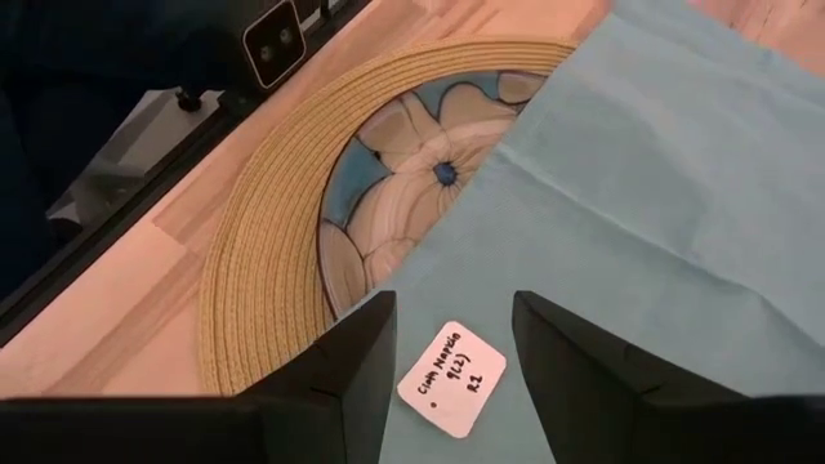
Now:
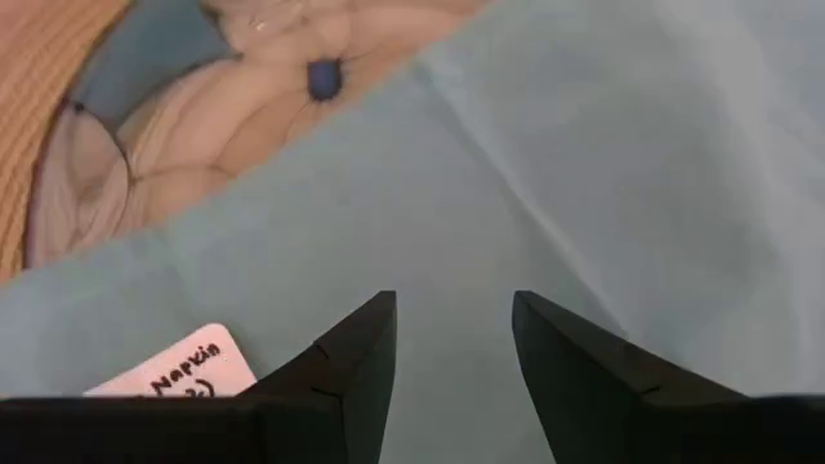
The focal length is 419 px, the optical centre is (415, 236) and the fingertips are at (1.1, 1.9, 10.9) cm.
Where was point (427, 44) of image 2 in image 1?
[499, 137]
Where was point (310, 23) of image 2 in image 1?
[424, 145]
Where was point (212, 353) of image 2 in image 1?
[456, 338]
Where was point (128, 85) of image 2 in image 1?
[346, 203]
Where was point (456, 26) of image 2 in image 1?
[512, 123]
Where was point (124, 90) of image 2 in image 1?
[344, 206]
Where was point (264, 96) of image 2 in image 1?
[417, 191]
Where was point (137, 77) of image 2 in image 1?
[349, 197]
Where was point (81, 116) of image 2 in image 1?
[329, 226]
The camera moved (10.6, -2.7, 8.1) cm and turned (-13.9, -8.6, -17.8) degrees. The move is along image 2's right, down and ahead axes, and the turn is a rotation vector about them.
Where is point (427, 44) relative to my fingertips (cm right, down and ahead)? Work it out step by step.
In image 1: (499, 137)
Lens distortion: small
Corrected for the turn = (499, 137) rotated by (13.9, 8.6, 17.8) degrees = (625, 61)
Parallax in x = 625 - 427 = 198 px
Pixels from centre = 625 - 415 = 210 px
Depth = (focal length × move right - pixels from centre × move ahead) / parallax = (419 × 10.6 - 210 × 8.1) / 198 = (4441.4 - 1701) / 198 = 2740.4 / 198 = 13.8 cm
Right of the camera = (x - centre x) × depth / focal length = (427 - 415) × 13.8 / 419 = 0.4 cm
Down from the camera = (y - centre y) × depth / focal length = (44 - 236) × 13.8 / 419 = -6.3 cm
From the fingertips = (right, down, depth) - fingertips = (0.4, -6.3, 13.8) - (1.1, 1.9, 10.9) = (-0.7, -8.2, 2.9) cm
Between the fingers? no
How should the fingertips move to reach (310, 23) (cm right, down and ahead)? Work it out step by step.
In image 1: (424, 145)
Lens distortion: small
Corrected for the turn = (424, 145) rotated by (13.9, 8.6, 17.8) degrees = (538, 47)
Parallax in x = 538 - 310 = 228 px
Pixels from centre = 538 - 415 = 123 px
Depth = (focal length × move right - pixels from centre × move ahead) / parallax = (419 × 10.6 - 123 × 8.1) / 228 = (4441.4 - 996.3) / 228 = 3445.1 / 228 = 15.1 cm
Right of the camera = (x - centre x) × depth / focal length = (310 - 415) × 15.1 / 419 = -3.8 cm
Down from the camera = (y - centre y) × depth / focal length = (23 - 236) × 15.1 / 419 = -7.7 cm
From the fingertips = (right, down, depth) - fingertips = (-3.8, -7.7, 15.1) - (1.1, 1.9, 10.9) = (-4.9, -9.6, 4.2) cm
Between the fingers? no
